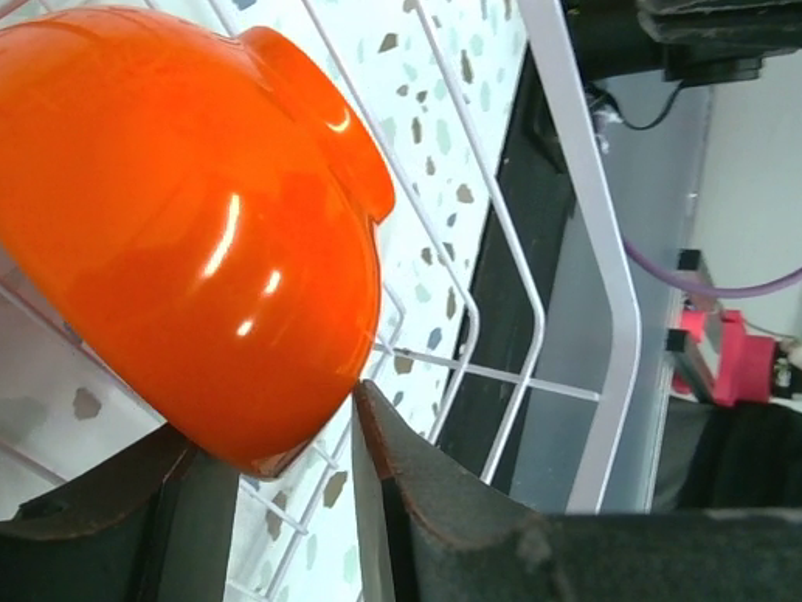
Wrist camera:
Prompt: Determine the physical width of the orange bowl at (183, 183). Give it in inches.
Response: approximately 3.2 in

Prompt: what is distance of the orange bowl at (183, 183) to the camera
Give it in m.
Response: approximately 0.089 m

